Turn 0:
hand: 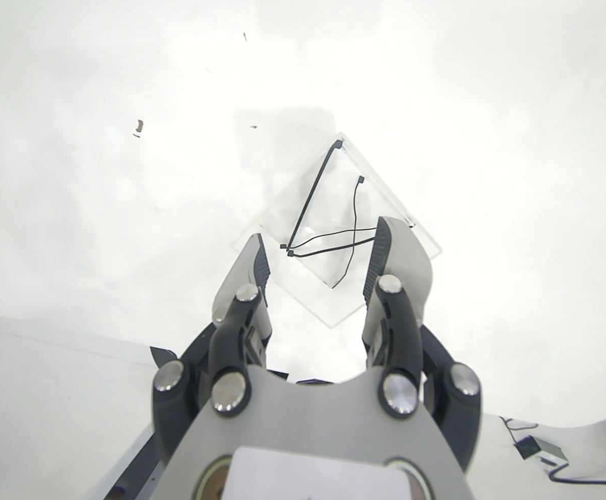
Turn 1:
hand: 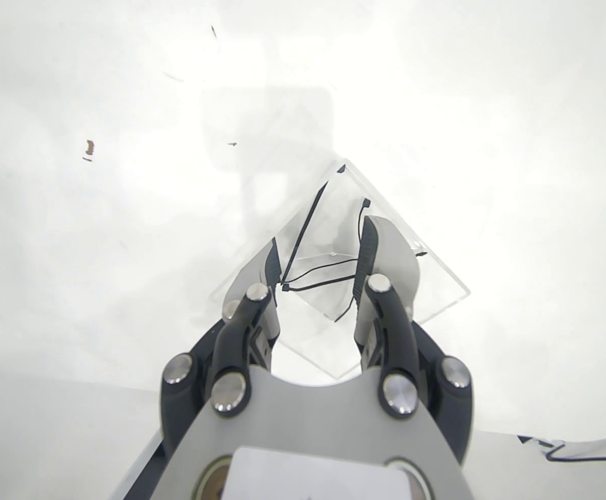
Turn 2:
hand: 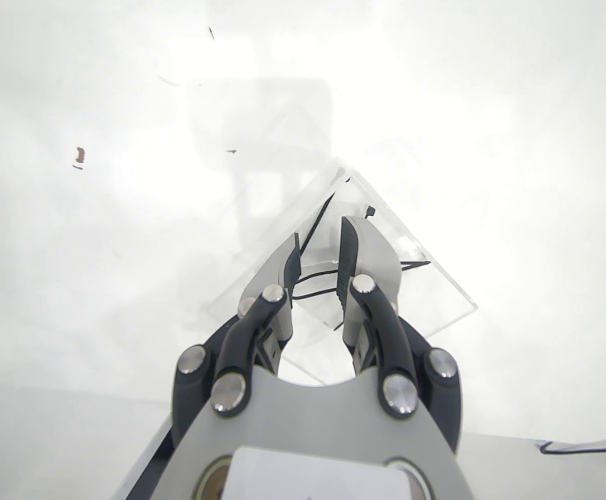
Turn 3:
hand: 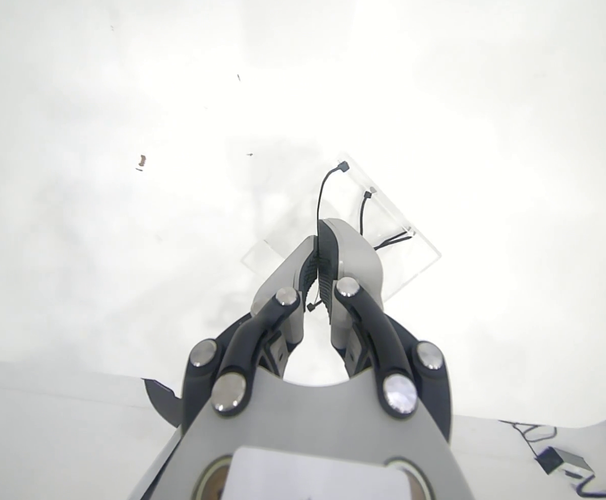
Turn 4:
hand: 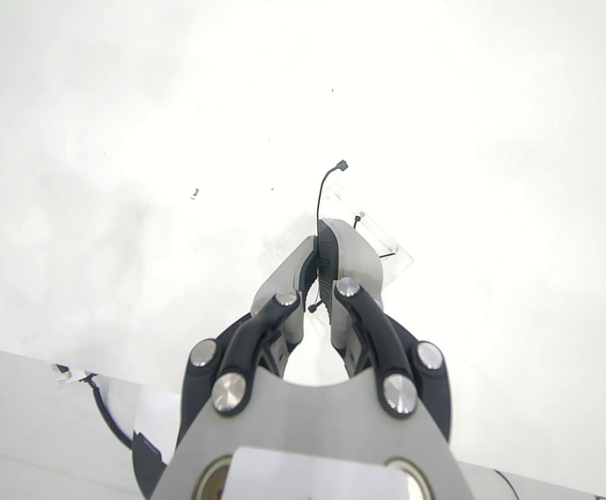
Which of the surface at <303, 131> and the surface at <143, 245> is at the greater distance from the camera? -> The surface at <143, 245> is more distant.
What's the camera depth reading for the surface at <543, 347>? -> It's about 219 mm away.
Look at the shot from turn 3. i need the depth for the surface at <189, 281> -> It's roughly 205 mm from the lens.
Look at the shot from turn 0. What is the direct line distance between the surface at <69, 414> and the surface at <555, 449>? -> approx 3053 mm
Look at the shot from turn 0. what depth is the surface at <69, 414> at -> Approximately 1642 mm.
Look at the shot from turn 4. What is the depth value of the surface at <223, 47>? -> The camera is 209 mm from the surface at <223, 47>.
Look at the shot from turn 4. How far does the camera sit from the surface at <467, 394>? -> Maybe 236 mm.
